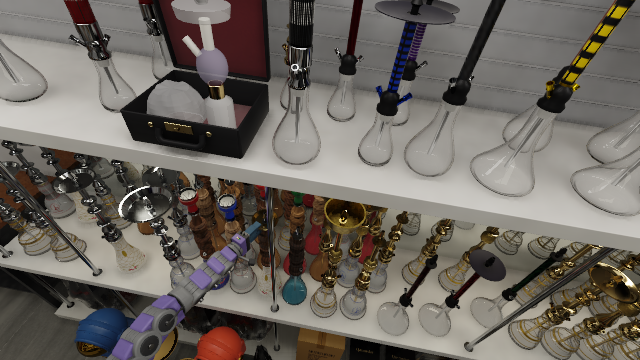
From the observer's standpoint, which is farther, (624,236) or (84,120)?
(84,120)

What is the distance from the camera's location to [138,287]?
5.384ft

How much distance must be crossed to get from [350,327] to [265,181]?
1.150 metres

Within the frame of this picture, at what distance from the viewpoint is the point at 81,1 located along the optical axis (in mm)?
762

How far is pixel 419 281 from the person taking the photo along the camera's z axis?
1.288 metres

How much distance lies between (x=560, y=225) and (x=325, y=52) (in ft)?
3.206

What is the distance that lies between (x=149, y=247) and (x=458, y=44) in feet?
6.598

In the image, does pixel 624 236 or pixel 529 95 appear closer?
pixel 624 236

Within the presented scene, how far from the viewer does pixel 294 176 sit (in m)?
0.818

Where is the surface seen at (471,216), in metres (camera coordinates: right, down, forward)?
(0.430, 0.104, 0.810)

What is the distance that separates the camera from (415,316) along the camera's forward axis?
1.662m

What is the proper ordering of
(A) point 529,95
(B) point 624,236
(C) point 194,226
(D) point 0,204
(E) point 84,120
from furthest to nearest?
(D) point 0,204, (C) point 194,226, (A) point 529,95, (E) point 84,120, (B) point 624,236

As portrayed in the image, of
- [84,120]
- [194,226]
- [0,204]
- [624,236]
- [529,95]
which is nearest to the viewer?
[624,236]

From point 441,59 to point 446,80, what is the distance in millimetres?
94

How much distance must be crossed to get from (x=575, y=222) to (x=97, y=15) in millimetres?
1873

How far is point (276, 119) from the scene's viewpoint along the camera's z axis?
1.021m

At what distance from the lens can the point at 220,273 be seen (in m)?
1.059

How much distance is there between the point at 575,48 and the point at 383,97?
2.688ft

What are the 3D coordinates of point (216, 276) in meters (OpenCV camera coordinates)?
(-0.377, 0.351, 1.039)

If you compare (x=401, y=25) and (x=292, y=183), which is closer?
(x=292, y=183)

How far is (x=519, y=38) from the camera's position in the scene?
1017 millimetres

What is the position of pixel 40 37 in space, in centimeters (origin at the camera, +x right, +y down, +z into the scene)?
(-128.3, -65.4, 131.0)

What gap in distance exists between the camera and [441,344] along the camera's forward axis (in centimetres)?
156.5
